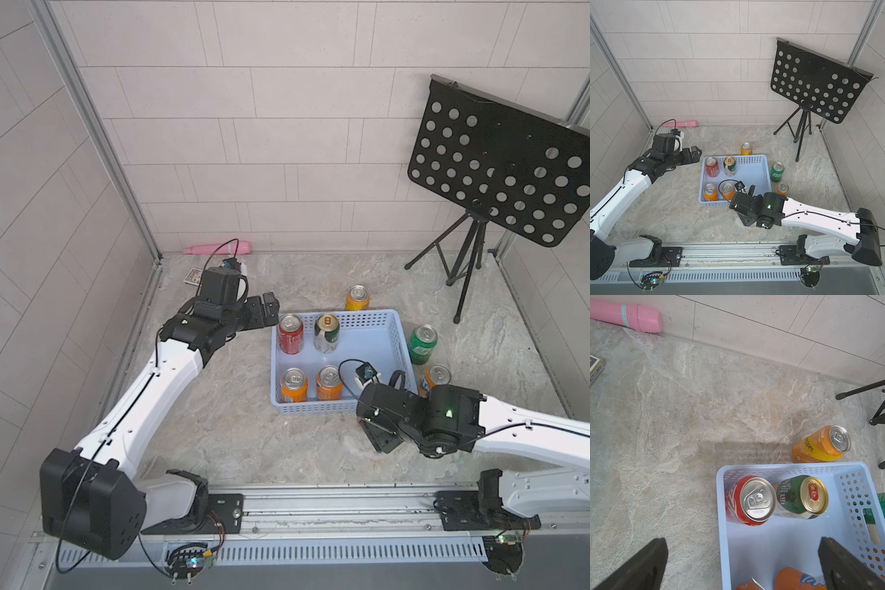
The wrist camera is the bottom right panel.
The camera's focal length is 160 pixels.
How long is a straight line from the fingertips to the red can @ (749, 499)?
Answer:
11.9 cm.
